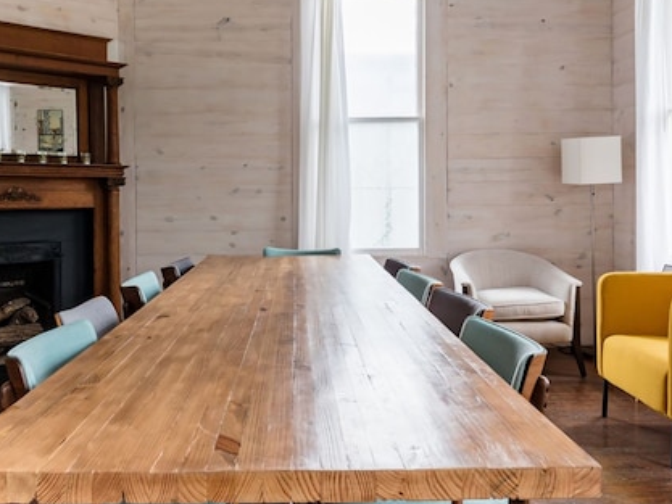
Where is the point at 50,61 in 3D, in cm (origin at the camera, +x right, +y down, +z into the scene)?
(-199, -133, 429)

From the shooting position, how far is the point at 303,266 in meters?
3.36

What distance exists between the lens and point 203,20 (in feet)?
16.3

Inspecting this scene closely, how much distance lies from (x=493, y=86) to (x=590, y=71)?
749 millimetres

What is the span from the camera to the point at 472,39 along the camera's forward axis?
5170 millimetres

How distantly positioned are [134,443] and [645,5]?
15.8 ft

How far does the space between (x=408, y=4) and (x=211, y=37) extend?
1590 millimetres

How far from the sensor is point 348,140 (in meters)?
5.11

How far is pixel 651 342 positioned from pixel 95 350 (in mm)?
2860

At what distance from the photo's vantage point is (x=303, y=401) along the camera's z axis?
3.86ft

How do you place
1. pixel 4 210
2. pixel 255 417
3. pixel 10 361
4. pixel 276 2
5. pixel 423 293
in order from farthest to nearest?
pixel 276 2 → pixel 4 210 → pixel 423 293 → pixel 10 361 → pixel 255 417

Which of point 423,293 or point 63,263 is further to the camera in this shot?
point 63,263

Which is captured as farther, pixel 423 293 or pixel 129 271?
pixel 129 271

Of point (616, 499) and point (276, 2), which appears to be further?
point (276, 2)

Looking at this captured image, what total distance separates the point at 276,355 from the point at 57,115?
374cm

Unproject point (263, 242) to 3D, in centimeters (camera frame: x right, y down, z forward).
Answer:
(-59, -8, 514)

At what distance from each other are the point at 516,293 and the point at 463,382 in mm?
3522

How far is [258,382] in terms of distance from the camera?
1287mm

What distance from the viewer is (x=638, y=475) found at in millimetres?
2886

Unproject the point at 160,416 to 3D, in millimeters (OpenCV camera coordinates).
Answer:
(-300, 280, 1077)

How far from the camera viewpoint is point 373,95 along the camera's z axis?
523cm

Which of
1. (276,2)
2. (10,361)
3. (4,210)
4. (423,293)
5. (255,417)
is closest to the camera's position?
(255,417)

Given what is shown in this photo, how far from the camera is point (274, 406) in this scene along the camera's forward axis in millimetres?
1143
